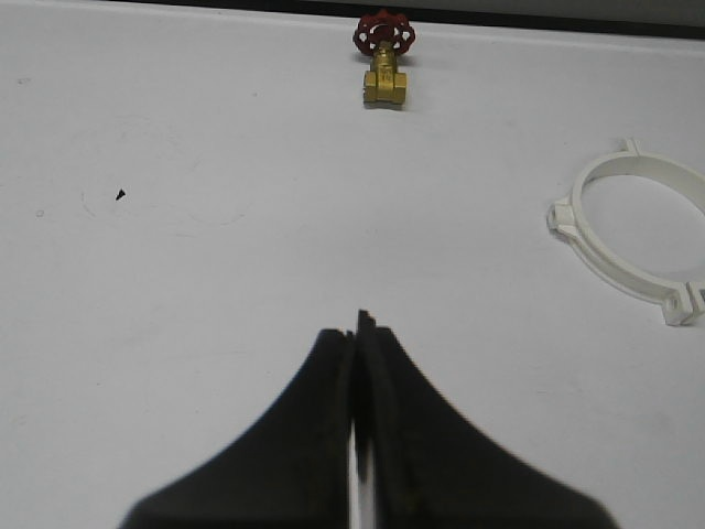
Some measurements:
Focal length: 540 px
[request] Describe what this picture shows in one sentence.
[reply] A dark gripper points over a white, slightly marked surface, with a brass valve with a red wheel near the far edge and a white ring-shaped part at the right.
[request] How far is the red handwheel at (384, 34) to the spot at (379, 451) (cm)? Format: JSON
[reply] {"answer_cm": 43.8}
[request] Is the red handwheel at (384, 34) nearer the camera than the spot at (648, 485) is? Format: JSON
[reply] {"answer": false}
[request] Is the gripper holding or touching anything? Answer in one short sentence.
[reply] No, the gripper doesn't appear to be holding or touching anything.
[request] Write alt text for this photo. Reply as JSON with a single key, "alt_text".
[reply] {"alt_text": "A brass valve with a red handwheel and a white plastic ring on a white surface, with dark gripper fingers in the foreground."}
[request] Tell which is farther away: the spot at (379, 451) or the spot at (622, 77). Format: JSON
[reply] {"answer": "spot at (622, 77)"}
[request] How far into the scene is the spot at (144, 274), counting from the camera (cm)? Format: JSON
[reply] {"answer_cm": 34.6}
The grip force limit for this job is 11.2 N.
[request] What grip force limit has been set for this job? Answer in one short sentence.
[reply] The grip force limit is 11.2 N.
